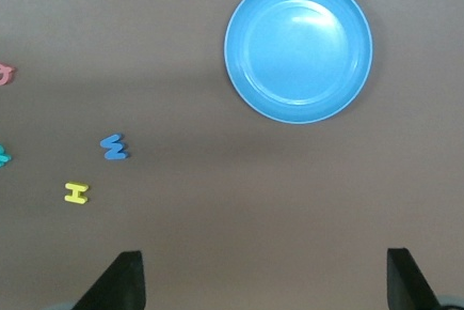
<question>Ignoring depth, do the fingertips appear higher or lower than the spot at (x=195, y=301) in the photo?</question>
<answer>higher</answer>
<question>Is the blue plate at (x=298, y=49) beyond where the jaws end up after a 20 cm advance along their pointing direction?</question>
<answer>yes</answer>
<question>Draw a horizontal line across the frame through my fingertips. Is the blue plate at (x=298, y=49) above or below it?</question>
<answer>above</answer>
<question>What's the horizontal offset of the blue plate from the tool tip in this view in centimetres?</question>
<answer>right 2.1</answer>
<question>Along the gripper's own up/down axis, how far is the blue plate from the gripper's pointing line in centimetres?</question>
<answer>up 8.7</answer>
